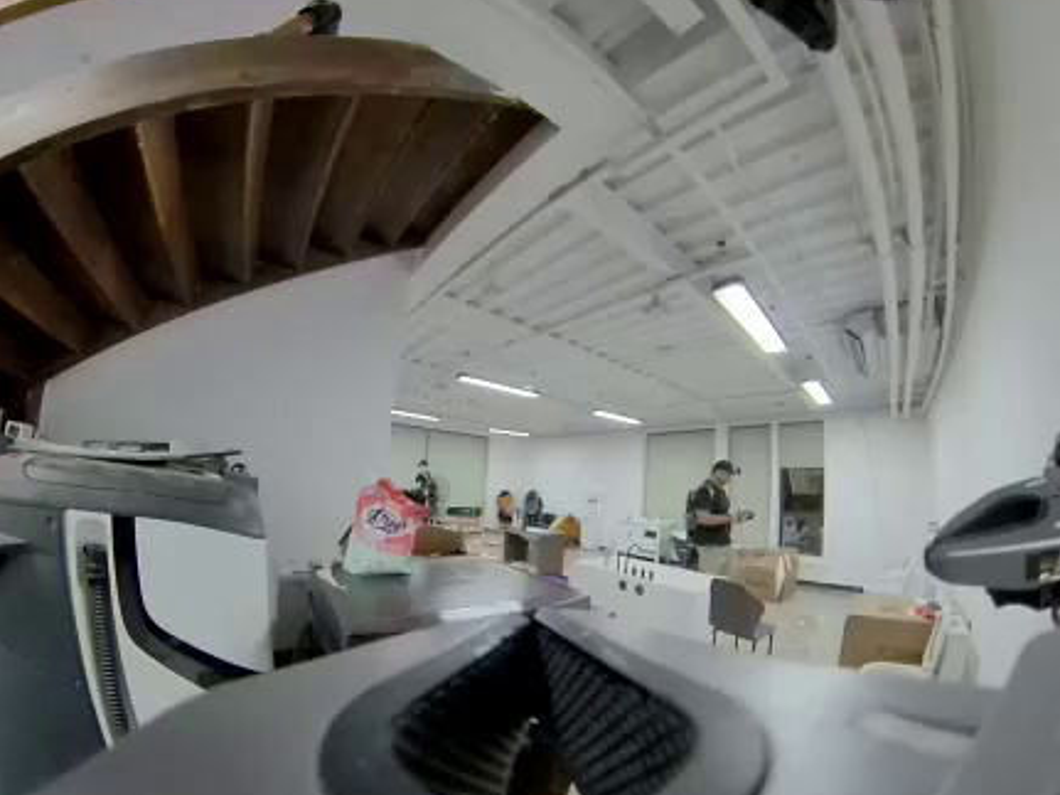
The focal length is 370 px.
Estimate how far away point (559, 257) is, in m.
2.293
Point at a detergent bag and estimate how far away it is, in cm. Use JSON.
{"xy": [387, 523], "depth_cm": 94.7}
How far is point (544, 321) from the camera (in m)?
3.288
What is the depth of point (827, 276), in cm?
199.5
